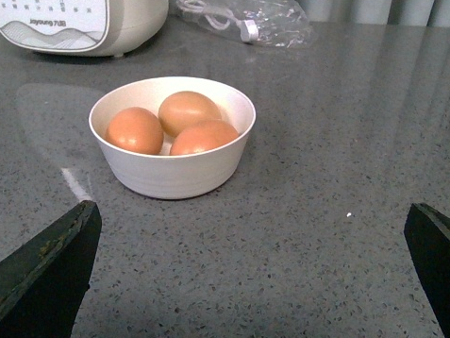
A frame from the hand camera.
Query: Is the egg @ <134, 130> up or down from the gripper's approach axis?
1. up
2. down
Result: 2.
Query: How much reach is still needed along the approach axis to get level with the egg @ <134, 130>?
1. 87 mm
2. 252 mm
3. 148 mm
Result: 3.
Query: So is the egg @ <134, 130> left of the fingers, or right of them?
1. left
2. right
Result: 1.
